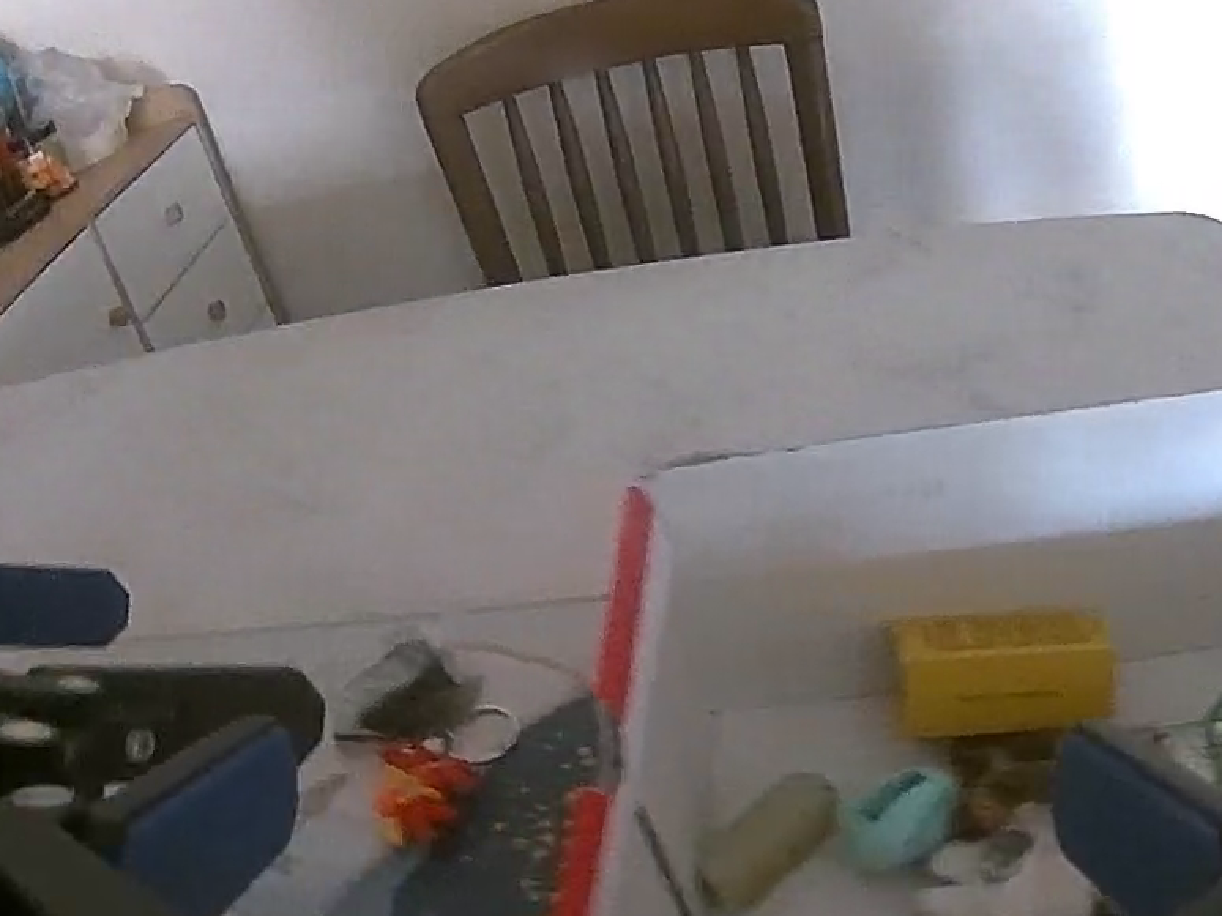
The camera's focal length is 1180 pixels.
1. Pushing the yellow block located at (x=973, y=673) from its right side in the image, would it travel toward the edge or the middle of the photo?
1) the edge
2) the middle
2
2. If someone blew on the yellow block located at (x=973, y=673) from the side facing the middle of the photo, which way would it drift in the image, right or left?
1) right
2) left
1
